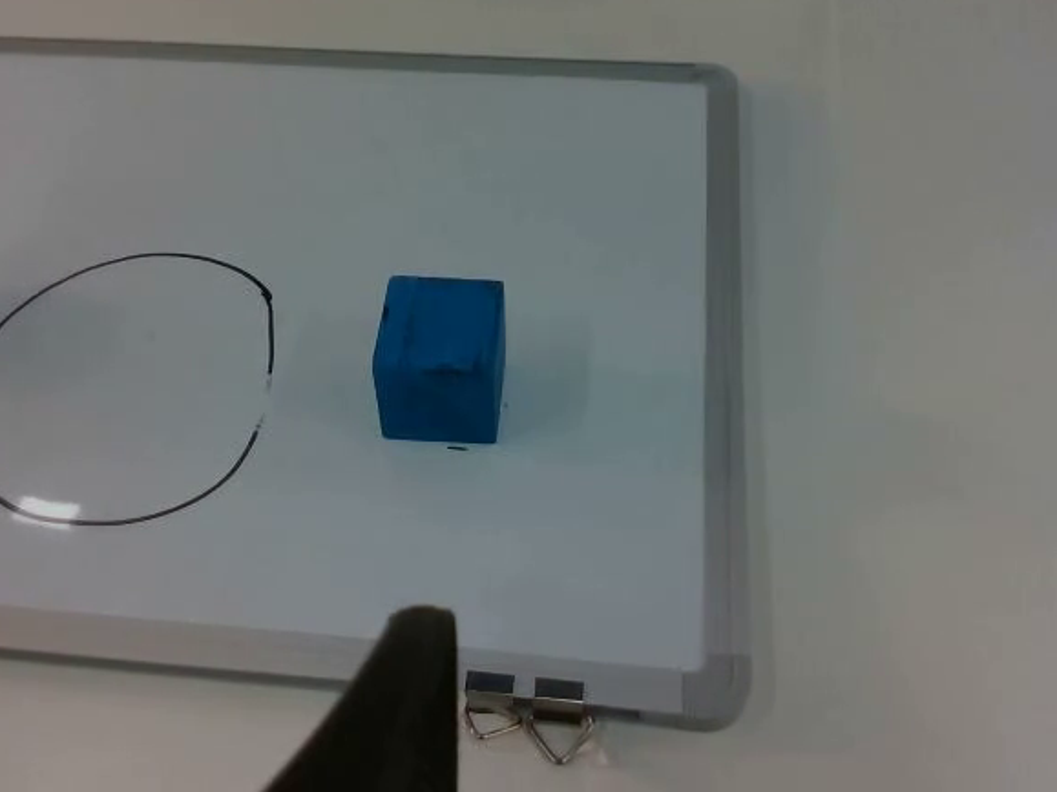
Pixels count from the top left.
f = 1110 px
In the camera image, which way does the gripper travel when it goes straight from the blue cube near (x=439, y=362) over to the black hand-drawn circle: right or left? Left
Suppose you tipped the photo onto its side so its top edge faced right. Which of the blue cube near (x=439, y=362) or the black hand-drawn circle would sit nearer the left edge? The black hand-drawn circle
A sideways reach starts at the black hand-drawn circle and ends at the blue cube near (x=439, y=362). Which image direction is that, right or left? Right
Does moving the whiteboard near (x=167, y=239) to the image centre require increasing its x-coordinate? Yes
